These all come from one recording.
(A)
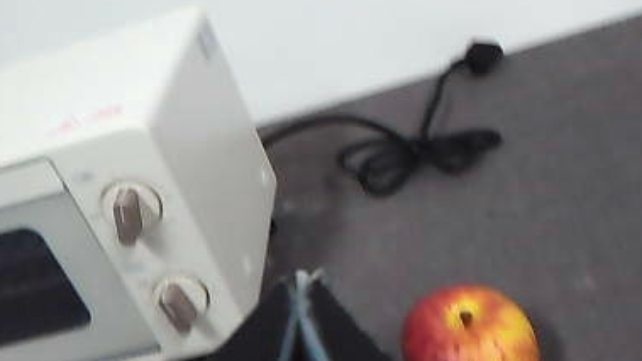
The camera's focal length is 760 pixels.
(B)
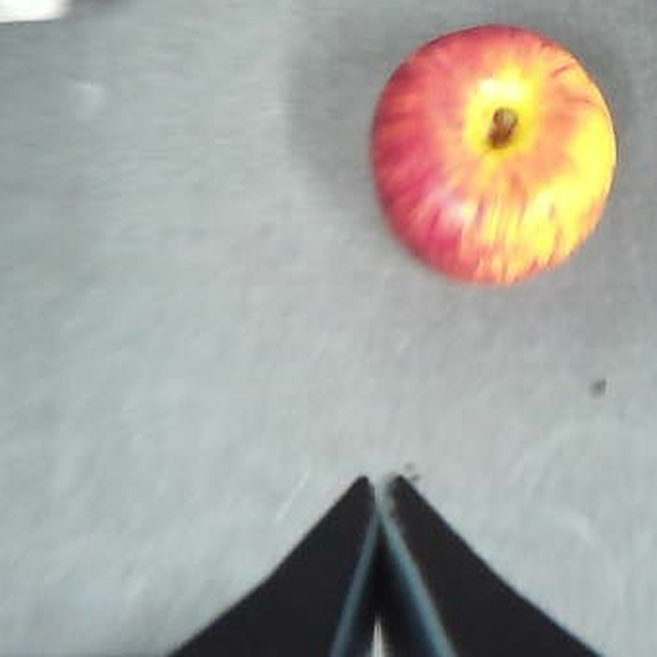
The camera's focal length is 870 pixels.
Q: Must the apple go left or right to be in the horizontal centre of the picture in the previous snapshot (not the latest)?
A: left
